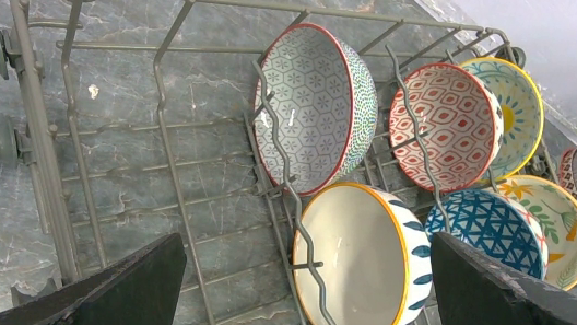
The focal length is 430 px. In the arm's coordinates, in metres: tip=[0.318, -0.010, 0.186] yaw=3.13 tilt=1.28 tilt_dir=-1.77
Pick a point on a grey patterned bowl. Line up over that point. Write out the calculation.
Grey patterned bowl: pixel (318, 79)
Where the gripper would land: (167, 291)
Gap right in the picture ~ 0.071 m
Gap up in the picture ~ 0.147 m
Picture right, in the arm's axes = (cos(yaw), sin(yaw)) = (cos(3.13), sin(3.13)) = (-1.000, 0.012)
Picture up, in the arm's axes = (-sin(yaw), cos(yaw)) = (-0.012, -1.000)
Move = gap right * picture right + gap up * picture up = 0.071 * (-1.000, 0.012) + 0.147 * (-0.012, -1.000) = (-0.073, -0.146) m
Goal = tip + move = (0.318, -0.010) + (-0.073, -0.146) = (0.245, -0.156) m
Length of the move = sqrt((-0.073)**2 + (-0.146)**2) = 0.163 m
Lined up before moving (within 0.02 m)? 0.163 >= 0.02, so no
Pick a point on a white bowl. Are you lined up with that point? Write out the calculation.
White bowl: pixel (372, 243)
Where the gripper would land: (167, 291)
Gap right in the picture ~ 0.105 m
Gap up in the picture ~ 0.028 m
Picture right, in the arm's axes = (cos(yaw), sin(yaw)) = (cos(3.13), sin(3.13)) = (-1.000, 0.012)
Picture up, in the arm's axes = (-sin(yaw), cos(yaw)) = (-0.012, -1.000)
Move = gap right * picture right + gap up * picture up = 0.105 * (-1.000, 0.012) + 0.028 * (-0.012, -1.000) = (-0.105, -0.027) m
Goal = tip + move = (0.318, -0.010) + (-0.105, -0.027) = (0.213, -0.037) m
Length of the move = sqrt((-0.105)**2 + (-0.027)**2) = 0.108 m
Lined up (within 0.02 m)? 0.108 >= 0.02, so no
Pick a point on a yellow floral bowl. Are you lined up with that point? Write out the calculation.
Yellow floral bowl: pixel (563, 220)
Where the gripper would land: (167, 291)
Gap right in the picture ~ 0.336 m
Gap up in the picture ~ 0.074 m
Picture right, in the arm's axes = (cos(yaw), sin(yaw)) = (cos(3.13), sin(3.13)) = (-1.000, 0.012)
Picture up, in the arm's axes = (-sin(yaw), cos(yaw)) = (-0.012, -1.000)
Move = gap right * picture right + gap up * picture up = 0.336 * (-1.000, 0.012) + 0.074 * (-0.012, -1.000) = (-0.337, -0.070) m
Goal = tip + move = (0.318, -0.010) + (-0.337, -0.070) = (-0.019, -0.080) m
Length of the move = sqrt((-0.337)**2 + (-0.070)**2) = 0.344 m
Lined up (within 0.02 m)? 0.344 >= 0.02, so no
